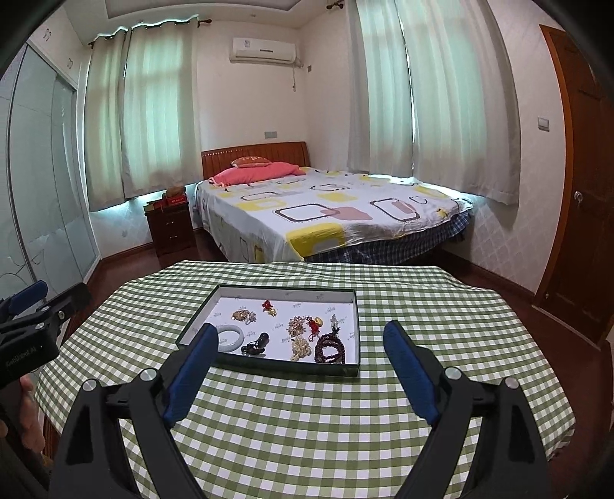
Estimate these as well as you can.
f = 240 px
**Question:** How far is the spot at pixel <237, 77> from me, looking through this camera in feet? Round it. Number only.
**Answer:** 7

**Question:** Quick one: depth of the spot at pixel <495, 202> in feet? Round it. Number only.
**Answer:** 4

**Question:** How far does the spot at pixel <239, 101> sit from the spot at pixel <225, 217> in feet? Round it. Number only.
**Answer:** 6

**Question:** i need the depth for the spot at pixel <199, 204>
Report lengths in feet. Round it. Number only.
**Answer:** 7

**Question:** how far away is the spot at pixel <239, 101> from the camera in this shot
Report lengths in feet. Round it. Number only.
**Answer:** 7

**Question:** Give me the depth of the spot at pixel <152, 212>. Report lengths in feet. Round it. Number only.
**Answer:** 6

